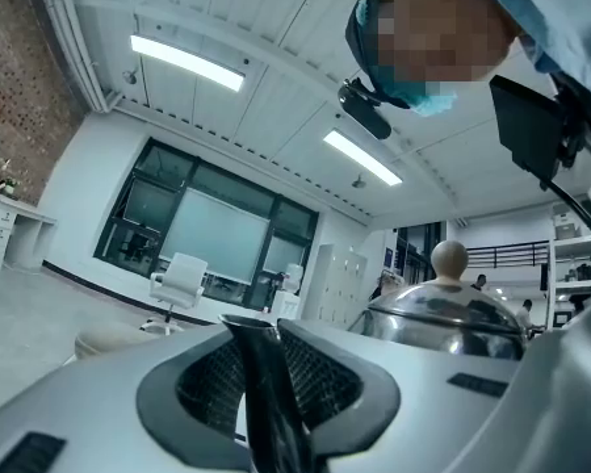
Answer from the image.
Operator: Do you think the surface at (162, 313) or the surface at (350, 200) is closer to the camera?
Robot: surface at (162, 313)
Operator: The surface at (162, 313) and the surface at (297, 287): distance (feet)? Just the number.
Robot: 6.8
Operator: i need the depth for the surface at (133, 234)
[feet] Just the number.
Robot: 7.9
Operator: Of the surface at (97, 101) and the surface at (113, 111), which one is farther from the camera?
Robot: surface at (113, 111)
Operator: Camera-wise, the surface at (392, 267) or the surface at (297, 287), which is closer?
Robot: surface at (297, 287)
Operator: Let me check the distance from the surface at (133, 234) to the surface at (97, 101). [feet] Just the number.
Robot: 6.9
